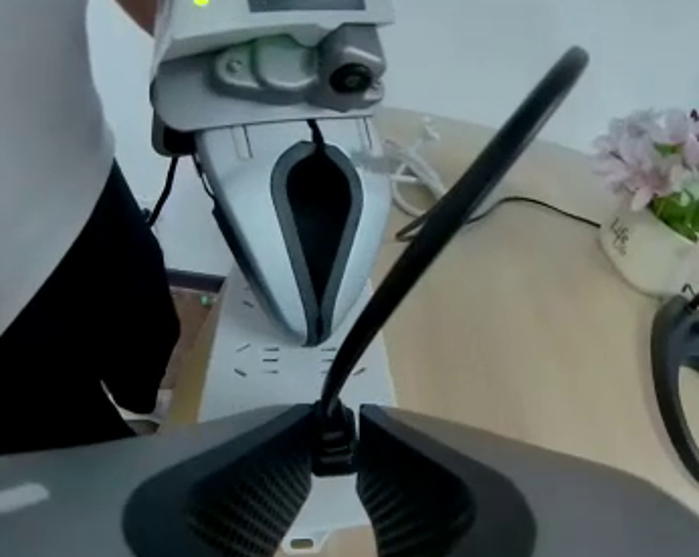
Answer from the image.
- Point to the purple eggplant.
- Not in the image.
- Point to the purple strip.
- No purple strip in this image.
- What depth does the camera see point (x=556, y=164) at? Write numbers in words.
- Fifty-five centimetres.
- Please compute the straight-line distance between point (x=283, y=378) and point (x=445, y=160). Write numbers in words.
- Forty-two centimetres.
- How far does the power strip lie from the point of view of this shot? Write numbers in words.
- Fifteen centimetres.
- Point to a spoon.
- No spoon in view.
